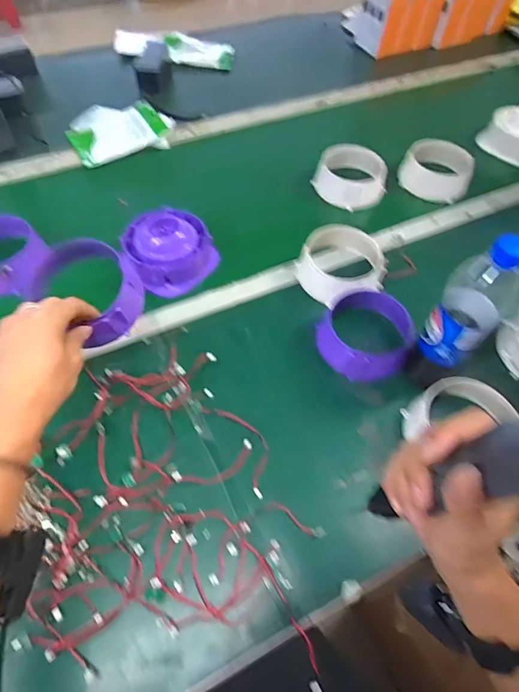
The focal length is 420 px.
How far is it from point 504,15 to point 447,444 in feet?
5.298

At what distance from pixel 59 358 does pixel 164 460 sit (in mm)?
178

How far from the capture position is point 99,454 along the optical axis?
1.602 feet

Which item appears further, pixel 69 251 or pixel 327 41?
pixel 327 41

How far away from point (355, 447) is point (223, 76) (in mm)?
1014

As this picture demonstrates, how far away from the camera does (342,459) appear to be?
0.508 meters

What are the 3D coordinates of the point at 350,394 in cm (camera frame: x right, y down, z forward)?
(12.0, 6.4, 55.3)

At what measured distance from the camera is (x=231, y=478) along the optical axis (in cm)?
48.7

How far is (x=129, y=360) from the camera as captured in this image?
1.882 feet

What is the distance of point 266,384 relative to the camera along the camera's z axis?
0.559 metres

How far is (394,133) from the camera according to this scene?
1176 mm

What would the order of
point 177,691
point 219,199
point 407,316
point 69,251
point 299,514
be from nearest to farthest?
point 177,691, point 299,514, point 69,251, point 407,316, point 219,199

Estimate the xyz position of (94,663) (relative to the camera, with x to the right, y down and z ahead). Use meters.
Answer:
(-0.151, 0.291, 0.386)

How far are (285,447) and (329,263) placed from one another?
39.2 centimetres

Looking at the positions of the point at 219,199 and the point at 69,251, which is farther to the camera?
the point at 219,199

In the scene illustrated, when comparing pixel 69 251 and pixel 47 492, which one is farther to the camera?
pixel 69 251

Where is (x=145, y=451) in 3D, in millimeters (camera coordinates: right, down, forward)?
(-135, 125, 499)

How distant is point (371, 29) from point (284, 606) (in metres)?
1.301

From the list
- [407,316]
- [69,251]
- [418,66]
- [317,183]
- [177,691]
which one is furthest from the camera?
[418,66]

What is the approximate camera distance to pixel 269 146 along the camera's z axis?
844mm

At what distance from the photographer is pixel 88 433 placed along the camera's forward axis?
0.506m

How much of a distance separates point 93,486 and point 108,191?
757 mm

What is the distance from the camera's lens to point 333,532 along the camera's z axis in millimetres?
457
